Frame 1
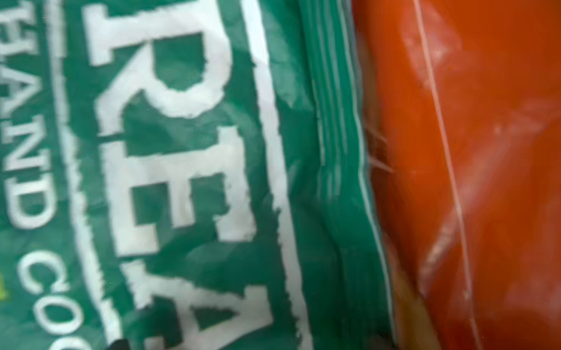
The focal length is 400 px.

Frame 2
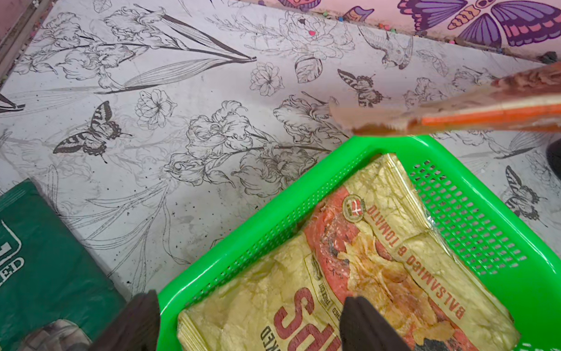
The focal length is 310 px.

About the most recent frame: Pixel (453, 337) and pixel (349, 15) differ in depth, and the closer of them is pixel (453, 337).
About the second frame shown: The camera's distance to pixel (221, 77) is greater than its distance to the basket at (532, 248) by 120 millimeters.
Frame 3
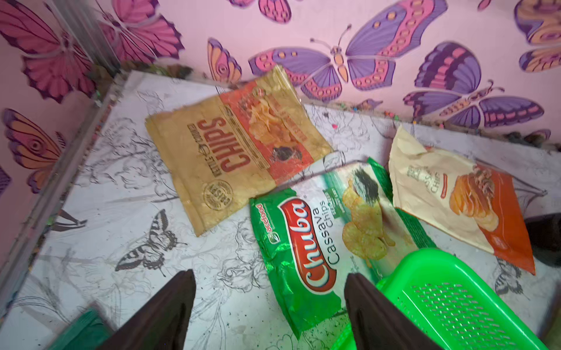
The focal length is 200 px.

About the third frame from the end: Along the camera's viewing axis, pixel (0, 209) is 109 millimeters out.
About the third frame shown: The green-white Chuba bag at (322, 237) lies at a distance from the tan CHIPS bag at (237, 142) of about 209 millimeters.
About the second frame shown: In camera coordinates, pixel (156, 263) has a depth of 344 millimeters.
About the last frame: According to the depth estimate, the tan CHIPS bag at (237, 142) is 353 millimeters from the camera.
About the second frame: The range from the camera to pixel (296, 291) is 309 millimeters.
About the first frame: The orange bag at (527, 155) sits 90 millimeters from the camera.
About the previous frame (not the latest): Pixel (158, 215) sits 363 millimeters from the camera.
